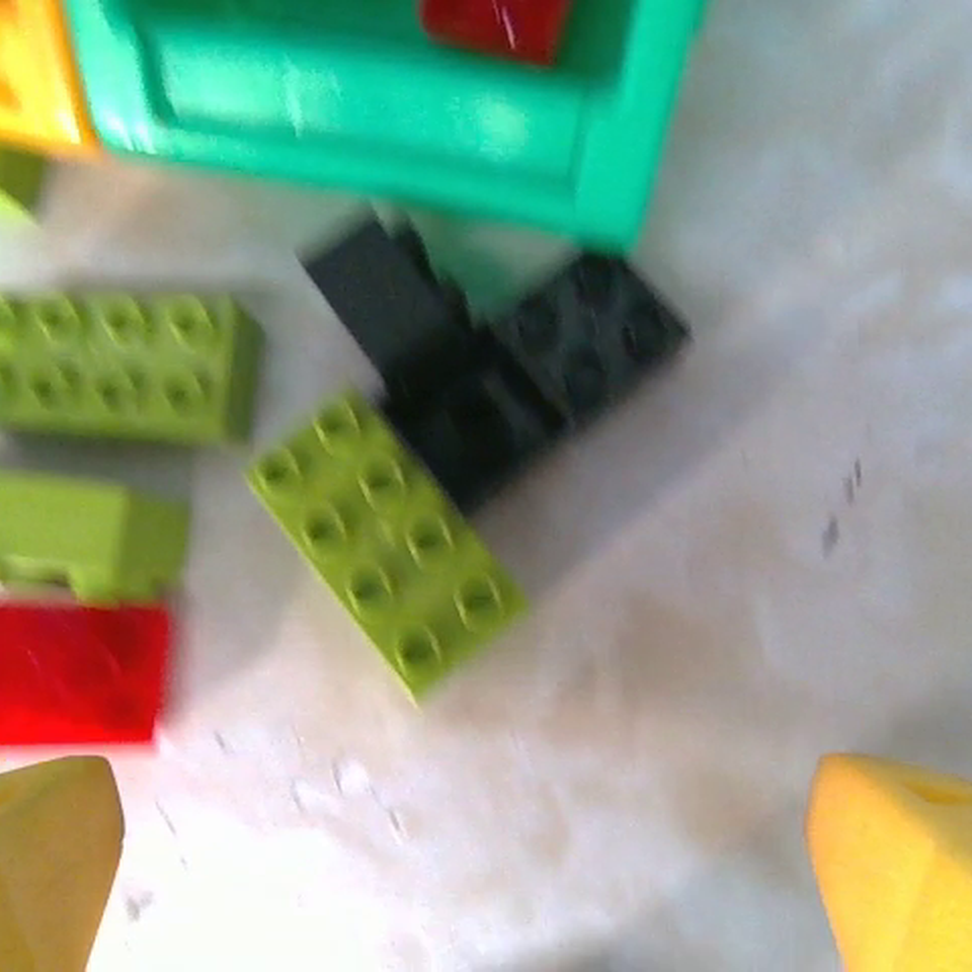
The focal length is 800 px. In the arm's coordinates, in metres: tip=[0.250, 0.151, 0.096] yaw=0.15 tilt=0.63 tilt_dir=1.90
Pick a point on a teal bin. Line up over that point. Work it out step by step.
Teal bin: at (327, 92)
Where the gripper would land: (512, 713)
Offset right in the image ≈ -0.033 m
Offset up in the image ≈ 0.125 m
Image right, in the arm's axes = (cos(yaw), sin(yaw)) = (cos(0.15), sin(0.15)) = (0.989, 0.149)
Image up, in the arm's axes = (-sin(yaw), cos(yaw)) = (-0.149, 0.989)
Move = offset right × image right + offset up × image up = -0.033 × (0.989, 0.149) + 0.125 × (-0.149, 0.989) = (-0.051, 0.119) m
New position = tip + move = (0.250, 0.151) + (-0.051, 0.119) = (0.199, 0.270) m
Distance to move = √((-0.051)² + 0.119²) = 0.129 m
Lined up before the move (within 0.02 m)? 0.129 ≥ 0.02, so no
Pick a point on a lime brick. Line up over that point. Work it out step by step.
Lime brick: at (359, 507)
Where the gripper would land: (512, 713)
Offset right in the image ≈ -0.031 m
Offset up in the image ≈ 0.044 m
Image right, in the arm's axes = (cos(yaw), sin(yaw)) = (cos(0.15), sin(0.15)) = (0.989, 0.149)
Image up, in the arm's axes = (-sin(yaw), cos(yaw)) = (-0.149, 0.989)
Move = offset right × image right + offset up × image up = -0.031 × (0.989, 0.149) + 0.044 × (-0.149, 0.989) = (-0.037, 0.039) m
New position = tip + move = (0.250, 0.151) + (-0.037, 0.039) = (0.213, 0.190) m
Distance to move = √((-0.037)² + 0.039²) = 0.054 m
Lined up before the move (within 0.02 m)? 0.054 ≥ 0.02, so no
